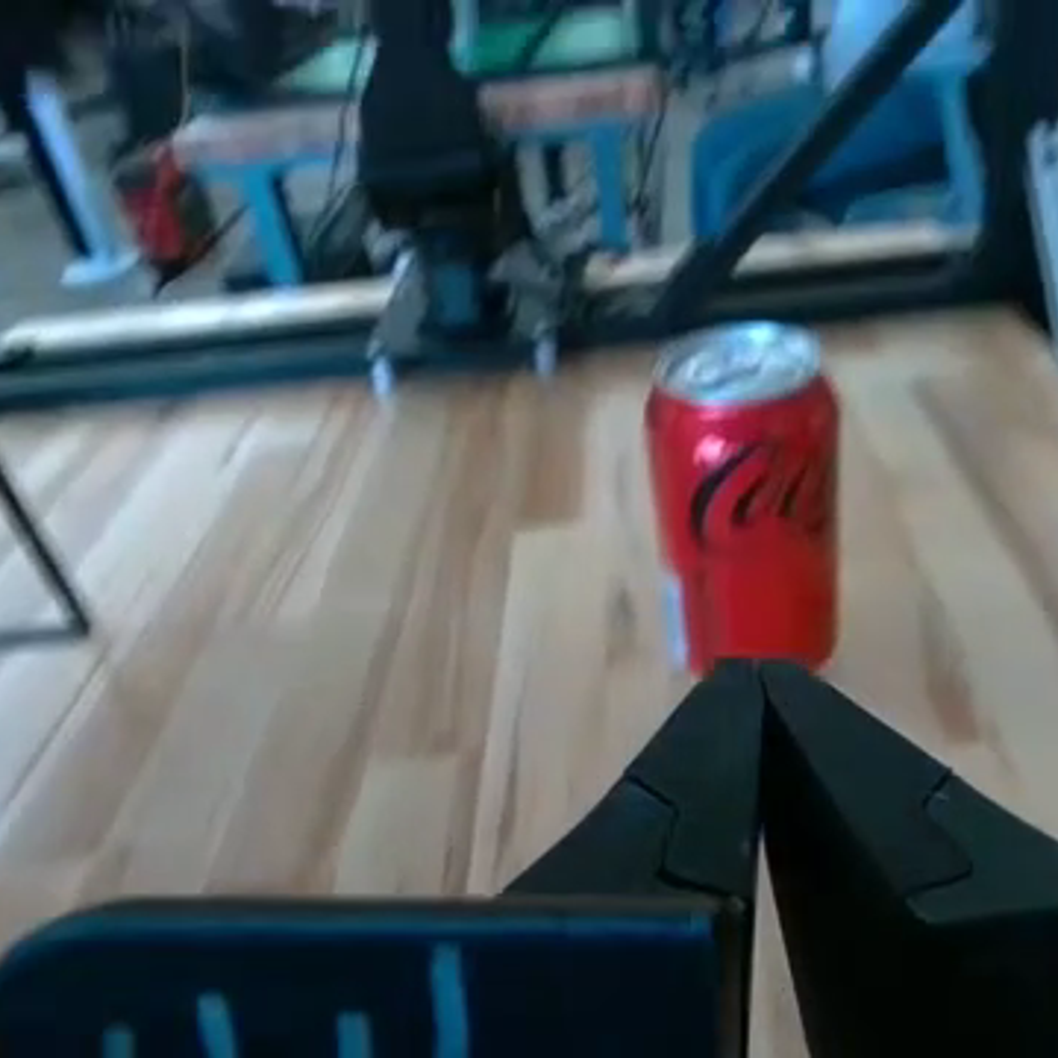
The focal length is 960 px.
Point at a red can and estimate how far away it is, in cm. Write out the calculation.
Position in the image: (747, 536)
Endpoints: (655, 503), (837, 493)
Size in pixels = √((837 - 655)² + (503 - 493)²) = 182 px
Real size ≈ 6.1 cm
Distance from the camera = focal length × real size / size in pixels = 960 × 6.1 / 182 = 32.2 cm
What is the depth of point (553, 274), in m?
0.642
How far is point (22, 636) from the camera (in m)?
0.433
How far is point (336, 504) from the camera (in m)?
0.505
